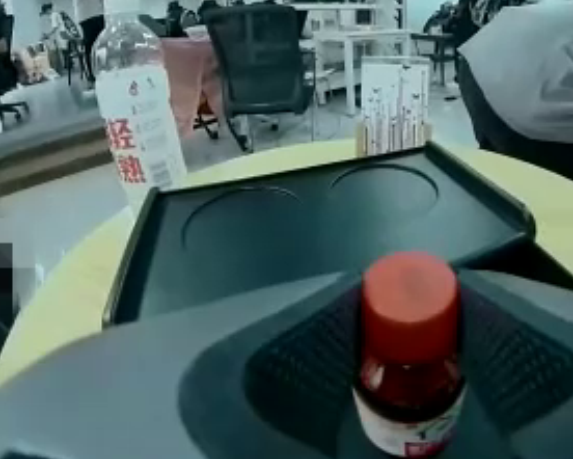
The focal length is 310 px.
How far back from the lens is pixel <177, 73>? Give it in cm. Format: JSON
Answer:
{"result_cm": 165.6}
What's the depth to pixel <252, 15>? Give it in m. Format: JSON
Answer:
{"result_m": 1.342}
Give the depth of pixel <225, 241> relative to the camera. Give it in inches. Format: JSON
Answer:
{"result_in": 8.5}
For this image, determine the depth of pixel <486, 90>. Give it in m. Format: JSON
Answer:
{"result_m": 0.424}
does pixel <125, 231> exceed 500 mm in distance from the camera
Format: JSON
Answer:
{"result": false}
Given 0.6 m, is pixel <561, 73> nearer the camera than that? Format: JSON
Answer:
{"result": true}
